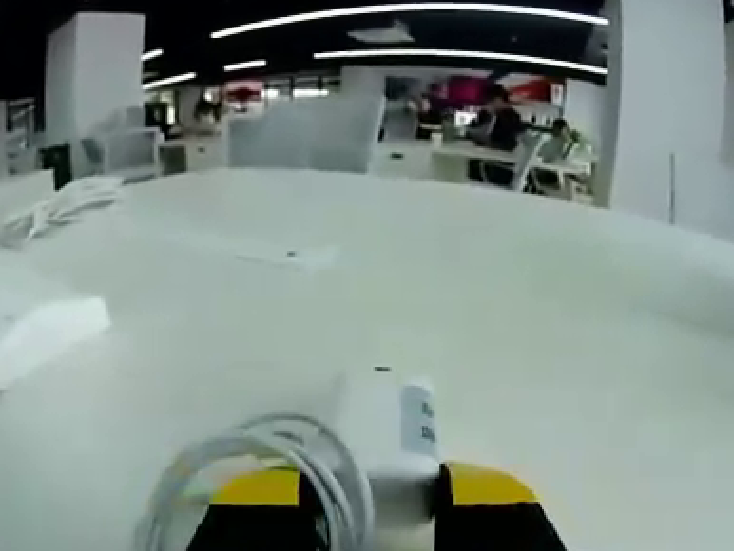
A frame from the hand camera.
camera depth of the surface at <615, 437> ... 0.142 meters
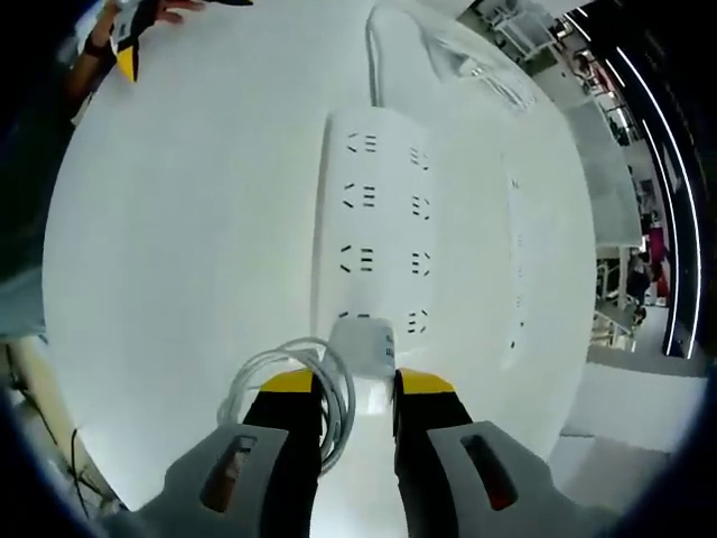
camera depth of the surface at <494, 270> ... 0.249 meters
